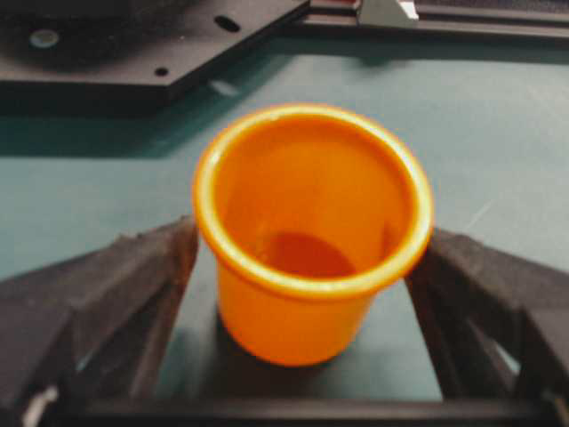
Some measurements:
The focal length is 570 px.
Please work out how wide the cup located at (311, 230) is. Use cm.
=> 5.5 cm
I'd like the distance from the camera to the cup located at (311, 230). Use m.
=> 0.180 m
